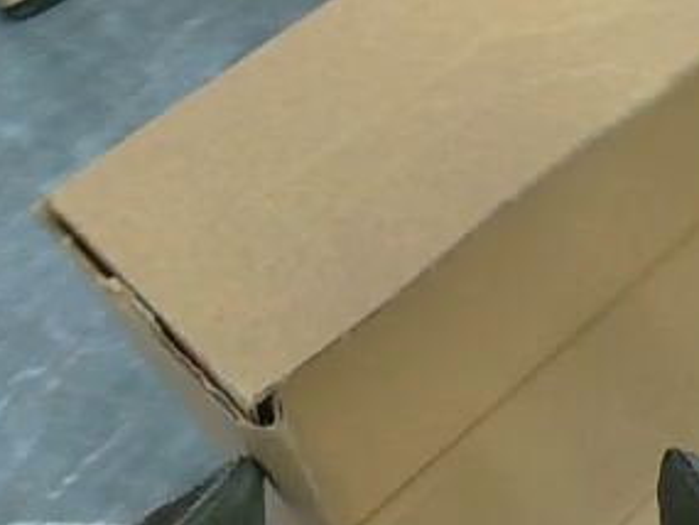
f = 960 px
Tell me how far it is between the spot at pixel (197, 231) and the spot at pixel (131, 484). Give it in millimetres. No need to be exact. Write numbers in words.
Two hundred thirteen millimetres.

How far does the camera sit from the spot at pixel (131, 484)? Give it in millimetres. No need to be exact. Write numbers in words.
Three hundred forty-five millimetres.

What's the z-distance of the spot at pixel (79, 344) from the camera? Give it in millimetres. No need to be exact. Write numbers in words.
Three hundred seventy-two millimetres.

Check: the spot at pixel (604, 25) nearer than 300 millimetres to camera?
Yes.

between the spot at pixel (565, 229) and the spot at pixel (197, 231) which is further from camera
The spot at pixel (565, 229).

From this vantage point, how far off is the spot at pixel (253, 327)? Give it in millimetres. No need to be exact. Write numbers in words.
One hundred forty-six millimetres.

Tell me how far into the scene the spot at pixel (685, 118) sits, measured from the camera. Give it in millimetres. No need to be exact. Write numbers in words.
Two hundred ninety-four millimetres.

